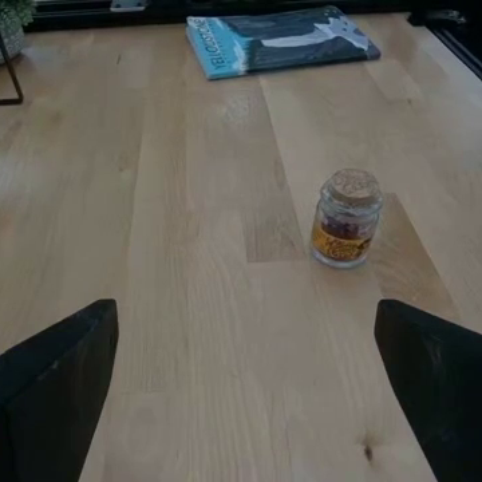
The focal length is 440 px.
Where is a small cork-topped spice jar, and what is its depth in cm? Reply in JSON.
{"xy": [350, 194], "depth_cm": 26.4}
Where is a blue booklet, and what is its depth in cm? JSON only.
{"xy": [249, 44], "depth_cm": 54.1}
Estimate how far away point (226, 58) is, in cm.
52.0
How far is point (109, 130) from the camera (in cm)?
43.0
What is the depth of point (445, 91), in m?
0.46
